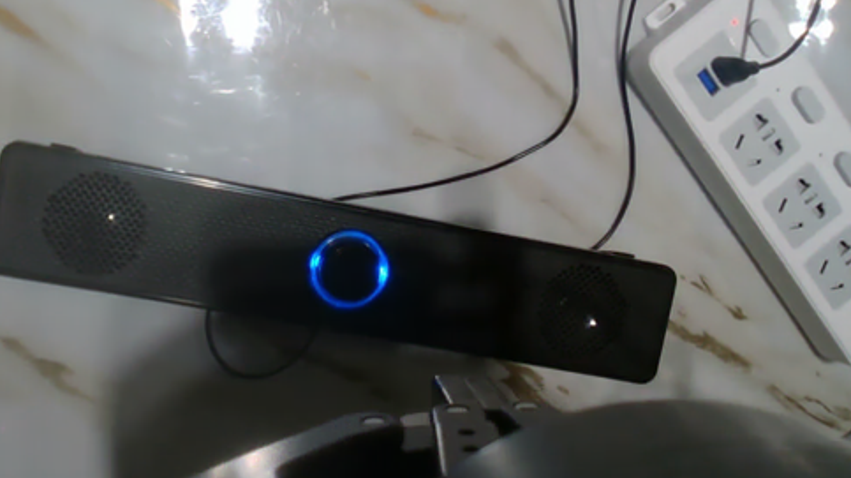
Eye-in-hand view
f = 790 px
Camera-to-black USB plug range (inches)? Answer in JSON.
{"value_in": 15.5}
